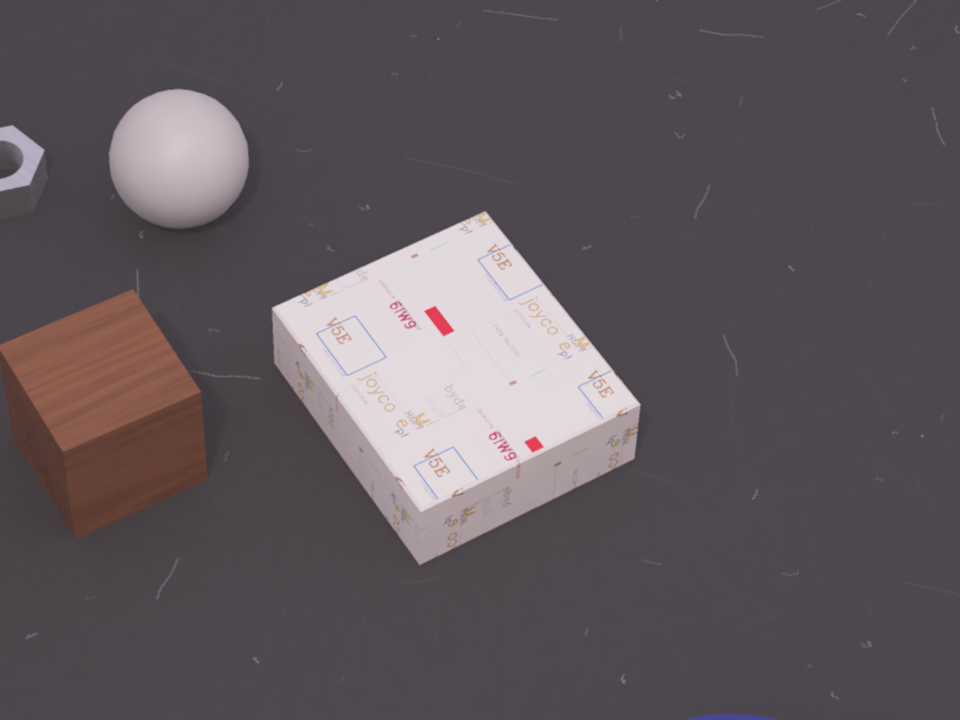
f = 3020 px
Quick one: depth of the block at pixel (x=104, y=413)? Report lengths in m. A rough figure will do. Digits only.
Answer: 0.84
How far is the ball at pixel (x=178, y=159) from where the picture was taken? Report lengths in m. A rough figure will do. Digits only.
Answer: 0.91
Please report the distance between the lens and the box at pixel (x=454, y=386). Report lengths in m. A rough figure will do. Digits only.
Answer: 0.87
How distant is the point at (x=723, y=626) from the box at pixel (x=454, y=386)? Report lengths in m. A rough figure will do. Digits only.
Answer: 0.10
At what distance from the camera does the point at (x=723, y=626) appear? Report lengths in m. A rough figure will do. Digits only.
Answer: 0.86
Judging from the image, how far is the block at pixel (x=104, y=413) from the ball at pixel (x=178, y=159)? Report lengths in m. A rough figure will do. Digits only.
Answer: 0.10
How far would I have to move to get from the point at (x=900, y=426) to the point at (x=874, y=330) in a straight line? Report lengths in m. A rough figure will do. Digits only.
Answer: 0.04
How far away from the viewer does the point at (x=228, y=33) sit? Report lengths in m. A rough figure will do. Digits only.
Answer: 0.99
